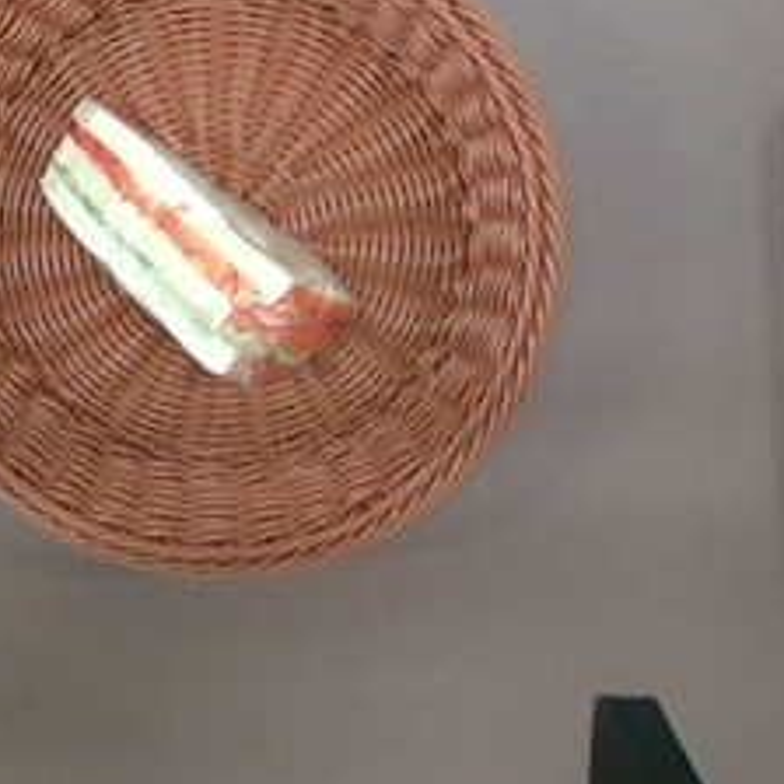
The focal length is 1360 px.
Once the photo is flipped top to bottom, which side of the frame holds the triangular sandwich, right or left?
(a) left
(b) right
a
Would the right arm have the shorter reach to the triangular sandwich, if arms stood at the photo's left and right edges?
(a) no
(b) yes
a
